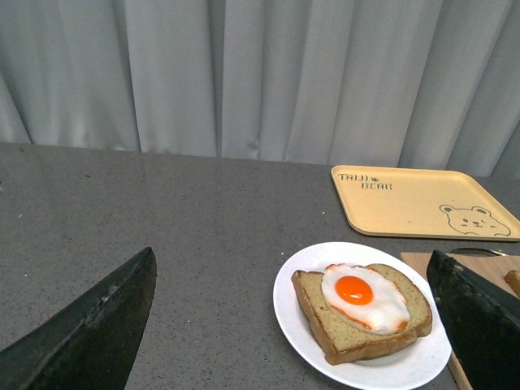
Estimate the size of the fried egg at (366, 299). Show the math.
Physical size ≈ 9.6 cm
Opposite edges: (323, 278), (408, 320)
Size in pixels = √((408 - 323)² + (320 - 278)²) = 95 px
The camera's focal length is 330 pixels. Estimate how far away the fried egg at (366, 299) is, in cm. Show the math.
Distance from the camera = focal length · physical size / size in pixels = 330 · 9.6 / 95 = 33.3 cm
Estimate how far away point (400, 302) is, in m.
0.34
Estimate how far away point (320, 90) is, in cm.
64.3
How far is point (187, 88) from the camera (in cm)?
65.8
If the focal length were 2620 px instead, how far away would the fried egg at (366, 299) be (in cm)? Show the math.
Distance from the camera = focal length · physical size / size in pixels = 2620 · 9.6 / 95 = 264.8 cm
